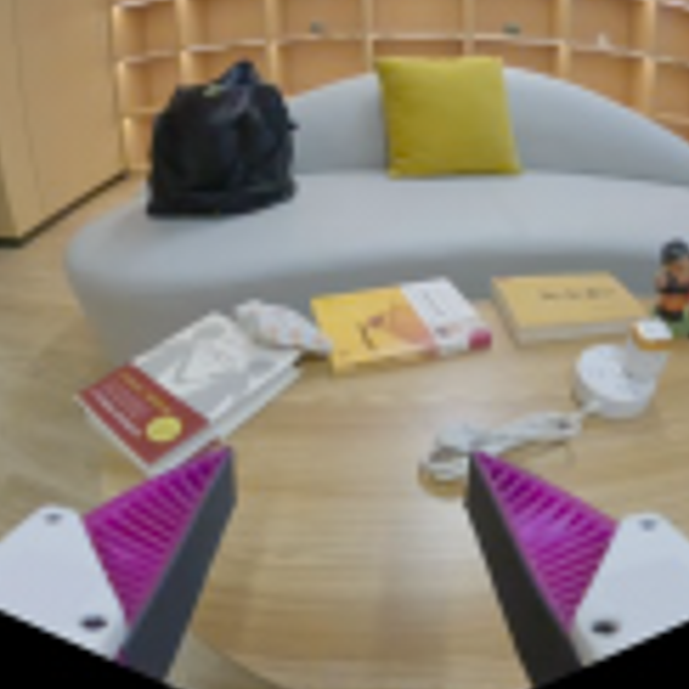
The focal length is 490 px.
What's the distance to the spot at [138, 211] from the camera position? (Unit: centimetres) about 119.8 centimetres
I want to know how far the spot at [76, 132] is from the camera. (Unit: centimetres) about 224.3 centimetres
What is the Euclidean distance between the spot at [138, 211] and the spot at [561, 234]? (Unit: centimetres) about 105.1 centimetres
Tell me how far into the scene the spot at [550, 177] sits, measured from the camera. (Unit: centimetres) about 131.1 centimetres
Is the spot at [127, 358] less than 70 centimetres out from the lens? no
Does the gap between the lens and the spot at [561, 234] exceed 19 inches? yes
